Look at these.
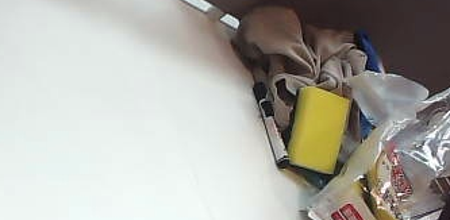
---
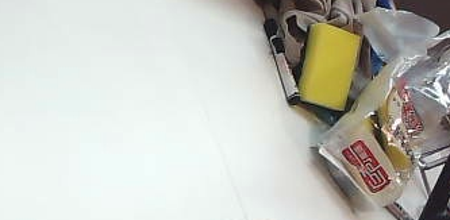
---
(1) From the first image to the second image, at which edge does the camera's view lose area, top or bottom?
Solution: top
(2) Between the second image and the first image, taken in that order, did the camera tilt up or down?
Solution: up
